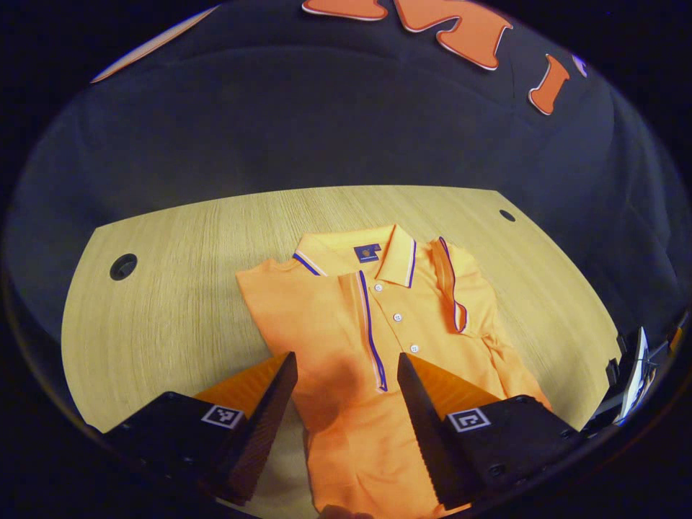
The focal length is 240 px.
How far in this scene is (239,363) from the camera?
0.18 m

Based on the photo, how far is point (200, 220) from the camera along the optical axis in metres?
0.29

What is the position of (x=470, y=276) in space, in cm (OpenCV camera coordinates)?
(16.3, 2.4, 27.1)

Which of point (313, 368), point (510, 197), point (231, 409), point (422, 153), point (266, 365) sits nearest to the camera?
point (231, 409)

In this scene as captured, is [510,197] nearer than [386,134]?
No

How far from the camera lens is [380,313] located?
24.0 centimetres

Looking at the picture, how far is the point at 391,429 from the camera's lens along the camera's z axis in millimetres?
150

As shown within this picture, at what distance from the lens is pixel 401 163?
395 mm

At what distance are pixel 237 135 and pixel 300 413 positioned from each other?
378 millimetres

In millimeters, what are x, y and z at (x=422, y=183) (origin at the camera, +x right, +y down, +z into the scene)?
(163, -186, 453)

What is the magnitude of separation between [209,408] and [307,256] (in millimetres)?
217

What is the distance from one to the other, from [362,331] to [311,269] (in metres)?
0.10

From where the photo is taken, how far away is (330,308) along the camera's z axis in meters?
0.23

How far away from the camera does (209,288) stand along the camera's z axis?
0.737ft

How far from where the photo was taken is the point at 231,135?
248 millimetres

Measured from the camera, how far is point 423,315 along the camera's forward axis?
0.24 metres

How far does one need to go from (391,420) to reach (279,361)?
0.13m

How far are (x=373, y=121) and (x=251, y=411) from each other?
406mm

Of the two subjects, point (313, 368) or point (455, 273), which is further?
point (455, 273)

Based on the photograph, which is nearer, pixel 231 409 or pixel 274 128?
pixel 231 409

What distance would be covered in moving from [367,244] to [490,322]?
0.20m

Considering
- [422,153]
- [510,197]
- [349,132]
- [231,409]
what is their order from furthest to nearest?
[510,197] > [422,153] > [349,132] > [231,409]

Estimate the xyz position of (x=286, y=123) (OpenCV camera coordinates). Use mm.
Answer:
(-84, -219, 266)
